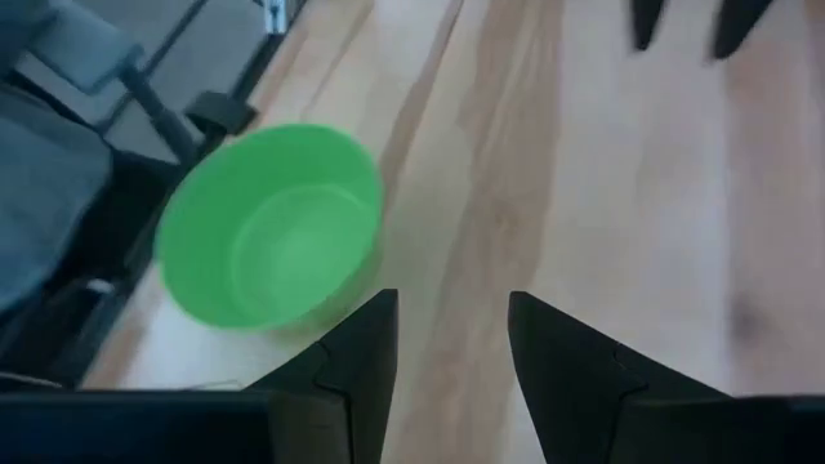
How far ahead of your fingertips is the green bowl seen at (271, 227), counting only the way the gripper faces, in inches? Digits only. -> 5.7
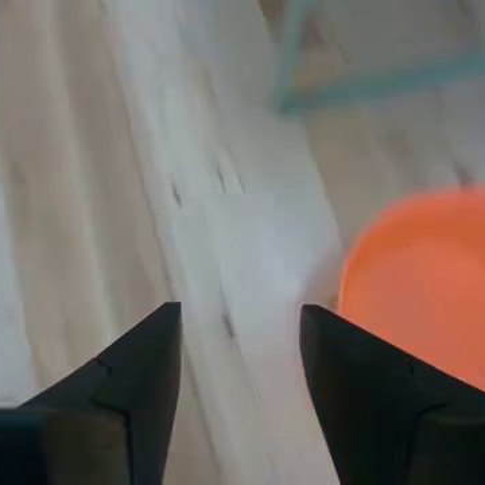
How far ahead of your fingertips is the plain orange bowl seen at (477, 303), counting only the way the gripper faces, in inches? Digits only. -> 4.3
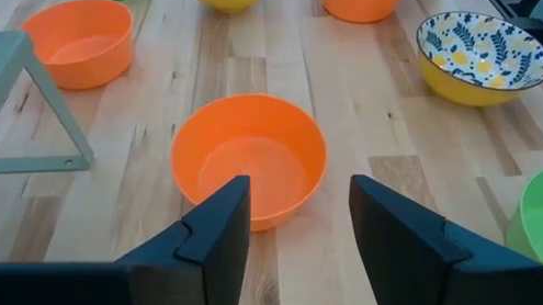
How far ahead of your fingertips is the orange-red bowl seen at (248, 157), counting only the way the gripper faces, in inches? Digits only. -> 7.6
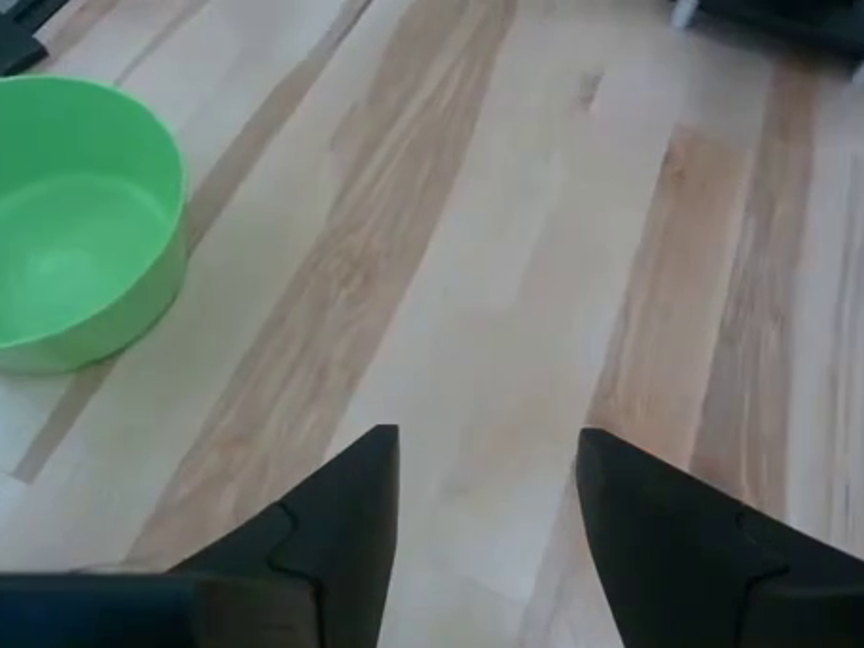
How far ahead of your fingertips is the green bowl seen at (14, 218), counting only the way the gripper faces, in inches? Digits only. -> 6.4
